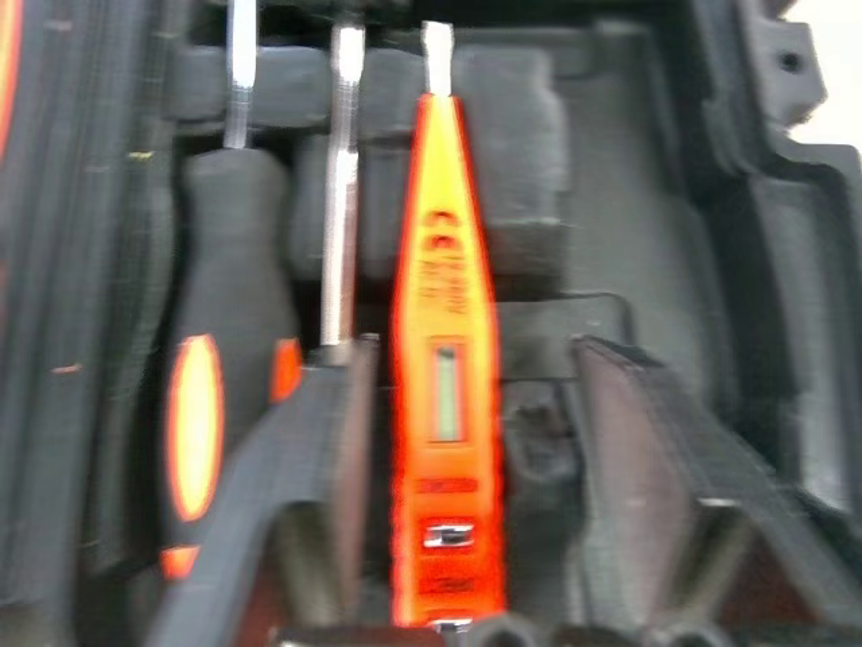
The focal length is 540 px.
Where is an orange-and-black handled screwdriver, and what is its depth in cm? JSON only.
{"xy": [201, 392], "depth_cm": 9.2}
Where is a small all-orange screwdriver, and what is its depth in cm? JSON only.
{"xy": [441, 364], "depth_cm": 9.5}
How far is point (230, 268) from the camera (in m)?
0.099
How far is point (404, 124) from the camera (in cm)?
10.9
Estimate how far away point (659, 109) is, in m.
0.128
